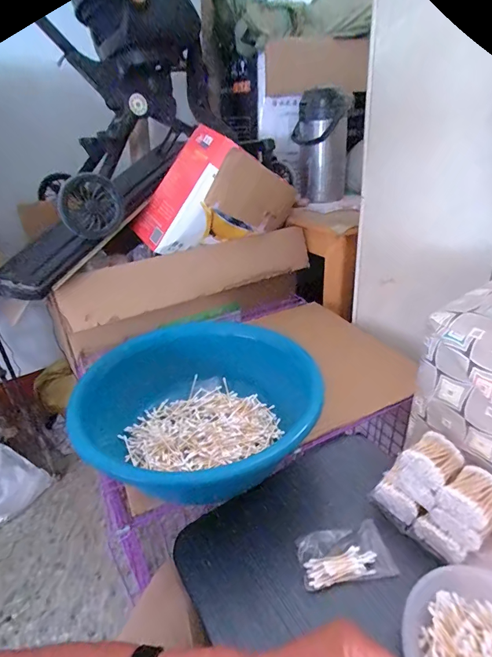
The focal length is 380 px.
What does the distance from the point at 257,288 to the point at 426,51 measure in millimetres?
675

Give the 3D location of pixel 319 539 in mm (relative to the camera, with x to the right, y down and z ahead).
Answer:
(104, 298, 537)

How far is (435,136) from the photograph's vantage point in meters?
0.75

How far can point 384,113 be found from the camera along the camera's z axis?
803 mm

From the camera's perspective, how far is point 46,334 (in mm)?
1334

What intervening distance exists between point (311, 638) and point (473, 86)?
847 mm

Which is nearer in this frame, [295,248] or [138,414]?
[138,414]

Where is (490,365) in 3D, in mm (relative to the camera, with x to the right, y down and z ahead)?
(293, 44, 454)

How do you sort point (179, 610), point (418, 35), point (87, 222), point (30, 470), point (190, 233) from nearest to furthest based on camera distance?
point (179, 610)
point (418, 35)
point (87, 222)
point (190, 233)
point (30, 470)

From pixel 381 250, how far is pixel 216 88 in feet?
2.61

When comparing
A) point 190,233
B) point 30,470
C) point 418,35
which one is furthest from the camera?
point 30,470

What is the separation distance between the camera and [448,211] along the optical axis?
2.559 feet

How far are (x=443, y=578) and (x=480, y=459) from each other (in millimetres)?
162

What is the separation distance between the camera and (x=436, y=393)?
540 millimetres

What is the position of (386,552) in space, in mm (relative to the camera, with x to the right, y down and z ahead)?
(193, 308, 521)

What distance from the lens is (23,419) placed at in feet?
4.14

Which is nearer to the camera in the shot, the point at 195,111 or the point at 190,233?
the point at 190,233

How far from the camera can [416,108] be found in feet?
2.49

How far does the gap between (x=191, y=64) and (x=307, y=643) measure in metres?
1.34

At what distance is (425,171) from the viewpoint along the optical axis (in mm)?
789

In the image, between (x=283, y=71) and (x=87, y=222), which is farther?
(x=283, y=71)

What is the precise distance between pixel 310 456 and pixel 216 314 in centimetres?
57.4

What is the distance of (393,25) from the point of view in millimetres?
725
